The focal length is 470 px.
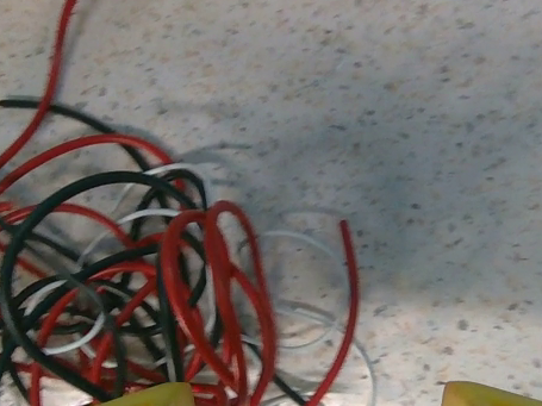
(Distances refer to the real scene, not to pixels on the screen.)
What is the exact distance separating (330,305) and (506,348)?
6.2cm

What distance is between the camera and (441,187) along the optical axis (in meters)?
0.156

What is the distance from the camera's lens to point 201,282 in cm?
16.7

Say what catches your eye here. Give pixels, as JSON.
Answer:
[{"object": "cables", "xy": [107, 289]}]

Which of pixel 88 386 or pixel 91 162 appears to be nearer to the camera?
pixel 88 386

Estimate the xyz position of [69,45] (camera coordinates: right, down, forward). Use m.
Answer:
(-0.075, -0.058, 0.184)

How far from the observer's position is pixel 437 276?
0.507 feet

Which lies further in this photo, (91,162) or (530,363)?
(91,162)

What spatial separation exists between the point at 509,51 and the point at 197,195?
11.8cm

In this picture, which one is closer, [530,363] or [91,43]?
[530,363]

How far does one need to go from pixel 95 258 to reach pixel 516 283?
151 millimetres

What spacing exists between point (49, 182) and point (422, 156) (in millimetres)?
138

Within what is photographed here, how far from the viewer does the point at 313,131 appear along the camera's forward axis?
165mm

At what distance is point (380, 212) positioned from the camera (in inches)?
6.27

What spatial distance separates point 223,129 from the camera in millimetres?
171

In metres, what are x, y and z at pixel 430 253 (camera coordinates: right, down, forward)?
(0.055, 0.017, 0.155)

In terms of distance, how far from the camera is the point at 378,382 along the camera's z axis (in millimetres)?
157

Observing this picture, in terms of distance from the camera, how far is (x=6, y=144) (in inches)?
7.39
